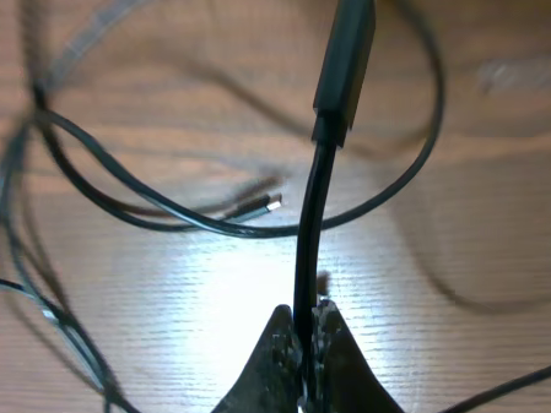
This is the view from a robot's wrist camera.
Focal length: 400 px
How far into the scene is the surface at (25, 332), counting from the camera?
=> 10.0 in.
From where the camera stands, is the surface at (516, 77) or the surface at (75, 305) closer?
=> The surface at (516, 77).
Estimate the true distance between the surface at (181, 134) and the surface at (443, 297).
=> 6.6 in.
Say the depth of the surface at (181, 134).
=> 8.4 in.
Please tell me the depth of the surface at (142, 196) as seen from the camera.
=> 8.8 in.
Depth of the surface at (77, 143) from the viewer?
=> 8.7 in.
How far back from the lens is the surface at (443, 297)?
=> 8.5 in.
